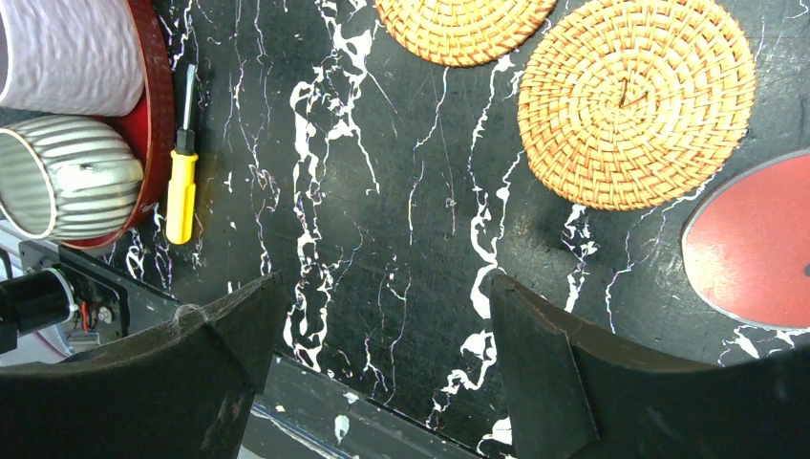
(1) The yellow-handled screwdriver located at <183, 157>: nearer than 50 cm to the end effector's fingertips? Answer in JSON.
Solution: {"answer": true}
